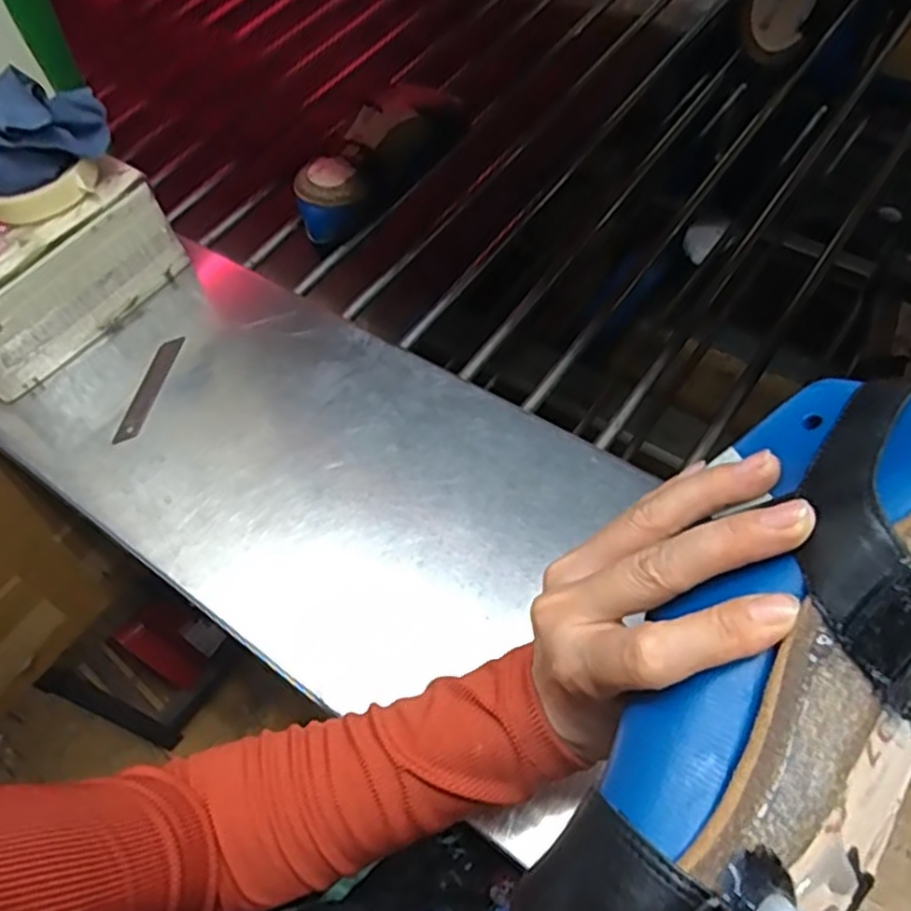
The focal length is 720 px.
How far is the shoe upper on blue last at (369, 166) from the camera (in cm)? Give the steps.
Edge pixels: (309, 240), (455, 97)
Physical size ≈ 20.1 cm
Size in the image = √((455 − 309)² + (240 − 97)²) = 204 px
Depth = focal length × physical size ÷ size in the image = 720 × 20.1 ÷ 204 = 70.9 cm
